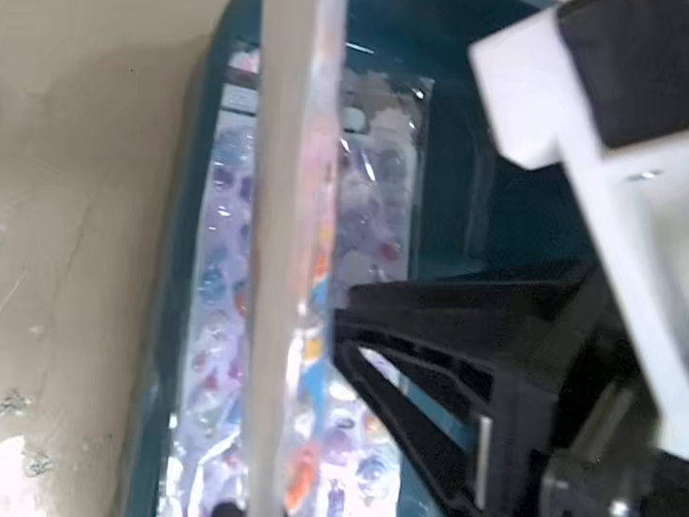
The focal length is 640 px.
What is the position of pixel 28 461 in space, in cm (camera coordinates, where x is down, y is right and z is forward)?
(6.2, -10.5, 20.8)

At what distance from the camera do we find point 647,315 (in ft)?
0.452

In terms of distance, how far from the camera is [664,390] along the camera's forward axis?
0.468 feet

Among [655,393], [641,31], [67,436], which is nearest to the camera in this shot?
[641,31]

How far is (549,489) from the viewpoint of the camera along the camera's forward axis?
0.143 metres

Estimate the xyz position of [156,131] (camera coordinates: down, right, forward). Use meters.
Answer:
(-0.042, -0.067, 0.216)

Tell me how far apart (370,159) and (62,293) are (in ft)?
0.410

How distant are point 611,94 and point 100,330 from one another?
0.168 metres

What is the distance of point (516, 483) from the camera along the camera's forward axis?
159mm

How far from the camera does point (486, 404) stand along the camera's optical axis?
0.165 metres

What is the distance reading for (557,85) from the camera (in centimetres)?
13.2

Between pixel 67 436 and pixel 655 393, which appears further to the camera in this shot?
pixel 67 436

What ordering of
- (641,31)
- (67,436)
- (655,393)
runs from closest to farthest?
1. (641,31)
2. (655,393)
3. (67,436)

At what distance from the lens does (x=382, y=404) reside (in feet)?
0.682

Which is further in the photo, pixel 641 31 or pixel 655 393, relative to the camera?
pixel 655 393

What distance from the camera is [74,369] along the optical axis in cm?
21.2

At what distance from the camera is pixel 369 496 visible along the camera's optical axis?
0.273m

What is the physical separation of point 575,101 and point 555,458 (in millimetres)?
68

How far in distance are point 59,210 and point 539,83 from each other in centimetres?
15.2

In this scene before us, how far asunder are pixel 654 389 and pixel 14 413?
0.181 meters

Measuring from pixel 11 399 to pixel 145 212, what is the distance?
0.071 m

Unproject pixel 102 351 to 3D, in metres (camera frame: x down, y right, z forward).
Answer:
(0.029, -0.084, 0.216)
